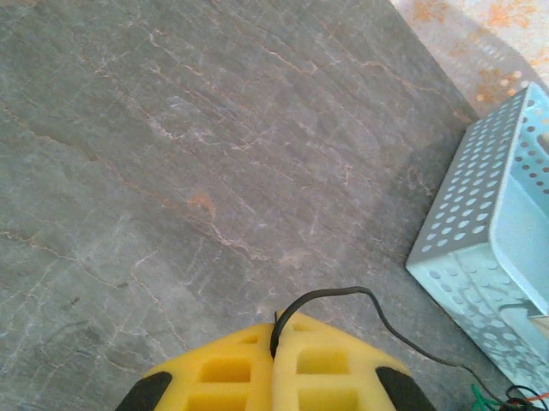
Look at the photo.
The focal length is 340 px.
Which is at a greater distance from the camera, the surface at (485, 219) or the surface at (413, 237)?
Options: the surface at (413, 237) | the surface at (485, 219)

the surface at (413, 237)

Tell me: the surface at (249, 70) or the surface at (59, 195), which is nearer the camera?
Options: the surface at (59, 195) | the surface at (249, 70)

the surface at (59, 195)

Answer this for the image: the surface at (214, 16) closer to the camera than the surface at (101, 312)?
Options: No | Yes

No

